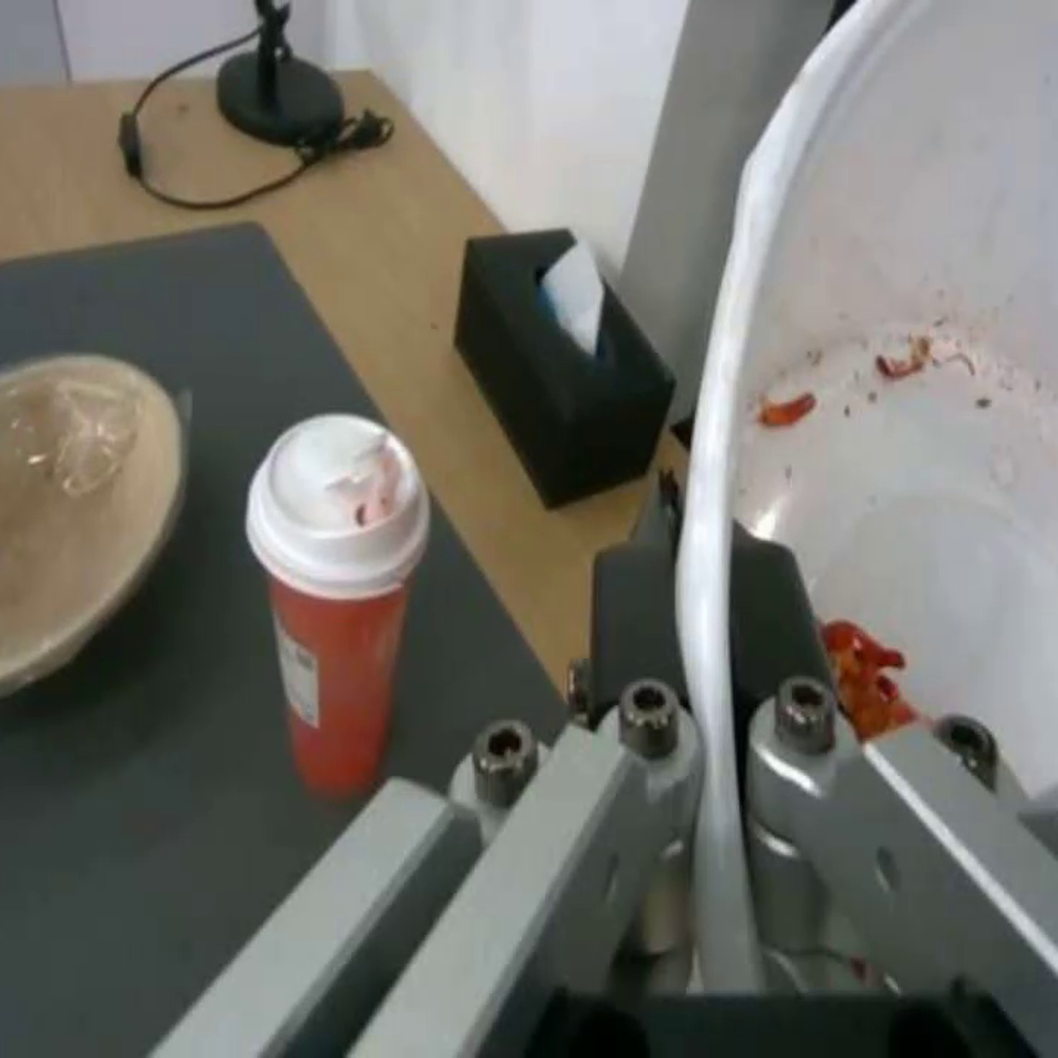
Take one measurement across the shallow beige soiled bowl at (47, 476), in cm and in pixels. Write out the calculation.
True size ≈ 19.8 cm
Edges: (47, 359), (47, 673)
Size in pixels = 673 - 359 = 314 px
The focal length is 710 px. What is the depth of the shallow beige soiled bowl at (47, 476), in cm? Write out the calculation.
Depth = focal length × true size / size in pixels = 710 × 19.8 / 314 = 44.8 cm
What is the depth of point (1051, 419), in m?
0.195
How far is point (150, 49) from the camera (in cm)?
112.5
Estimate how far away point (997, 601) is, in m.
0.191
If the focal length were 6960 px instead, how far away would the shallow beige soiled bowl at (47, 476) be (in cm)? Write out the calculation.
Depth = focal length × true size / size in pixels = 6960 × 19.8 / 314 = 438.9 cm
